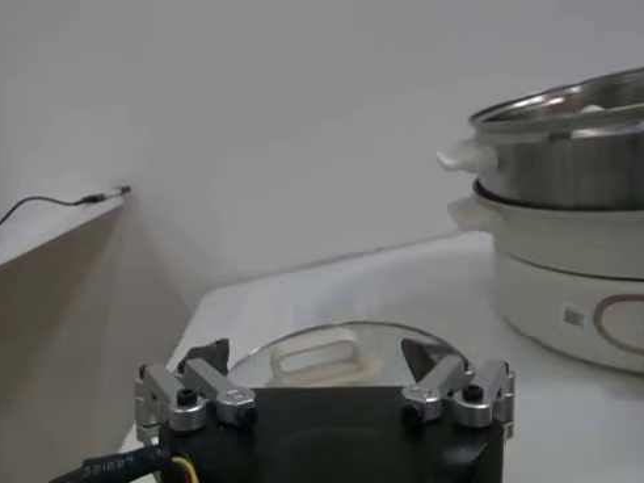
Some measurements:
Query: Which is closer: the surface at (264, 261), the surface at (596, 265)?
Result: The surface at (596, 265)
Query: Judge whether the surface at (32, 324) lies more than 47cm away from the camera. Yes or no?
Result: Yes
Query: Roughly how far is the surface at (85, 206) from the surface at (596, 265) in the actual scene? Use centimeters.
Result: Roughly 67.5cm
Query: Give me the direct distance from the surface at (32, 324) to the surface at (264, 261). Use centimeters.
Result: Roughly 50.8cm
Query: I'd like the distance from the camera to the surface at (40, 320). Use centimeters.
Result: Roughly 84.1cm
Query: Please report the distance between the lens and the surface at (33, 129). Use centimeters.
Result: Roughly 74.1cm
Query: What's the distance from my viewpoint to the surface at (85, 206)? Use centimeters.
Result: Roughly 66.6cm
